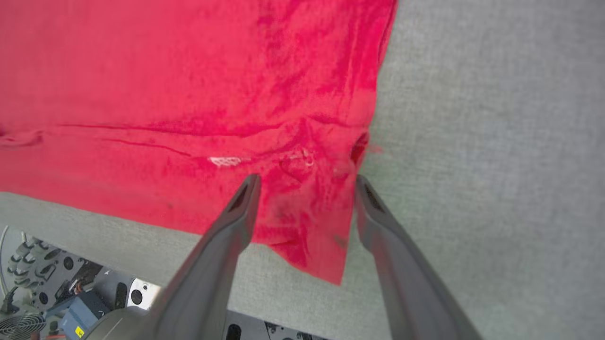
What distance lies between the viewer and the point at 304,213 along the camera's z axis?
136mm

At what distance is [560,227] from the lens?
12.1 cm

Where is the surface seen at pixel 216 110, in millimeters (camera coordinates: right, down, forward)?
(-51, -35, 139)

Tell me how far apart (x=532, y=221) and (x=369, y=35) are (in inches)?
5.34

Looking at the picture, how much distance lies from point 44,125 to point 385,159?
24.4 cm

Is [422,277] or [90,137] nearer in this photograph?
[422,277]

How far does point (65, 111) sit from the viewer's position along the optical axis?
0.523 feet

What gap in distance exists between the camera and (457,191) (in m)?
0.127

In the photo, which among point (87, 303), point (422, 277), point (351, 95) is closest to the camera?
point (422, 277)

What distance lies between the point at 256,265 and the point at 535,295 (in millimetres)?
169

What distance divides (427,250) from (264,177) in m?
0.103

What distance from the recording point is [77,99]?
0.511 feet

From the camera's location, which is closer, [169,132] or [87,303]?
[169,132]

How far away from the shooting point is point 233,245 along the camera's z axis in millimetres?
76

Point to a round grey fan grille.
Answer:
(19, 325)

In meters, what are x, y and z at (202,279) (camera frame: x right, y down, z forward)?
(-0.027, 0.030, 0.063)

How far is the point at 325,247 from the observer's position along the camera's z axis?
0.462ft

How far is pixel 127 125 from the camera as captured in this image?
0.494ft

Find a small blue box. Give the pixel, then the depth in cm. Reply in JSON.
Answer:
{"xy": [78, 314], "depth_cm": 40.5}
